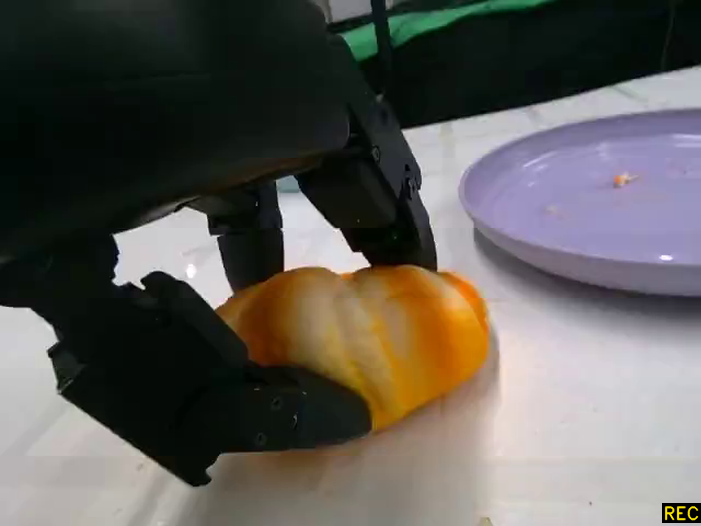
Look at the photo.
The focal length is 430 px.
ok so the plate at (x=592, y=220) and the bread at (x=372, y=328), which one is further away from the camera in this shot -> the plate
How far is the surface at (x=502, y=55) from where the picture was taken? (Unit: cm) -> 70.4cm
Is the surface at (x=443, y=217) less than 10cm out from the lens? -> nope
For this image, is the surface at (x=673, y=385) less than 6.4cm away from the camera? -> nope
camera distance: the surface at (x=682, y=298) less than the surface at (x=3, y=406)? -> yep
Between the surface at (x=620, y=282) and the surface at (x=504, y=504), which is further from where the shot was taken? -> the surface at (x=620, y=282)
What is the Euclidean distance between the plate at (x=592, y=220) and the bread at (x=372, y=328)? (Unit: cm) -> 16.1cm
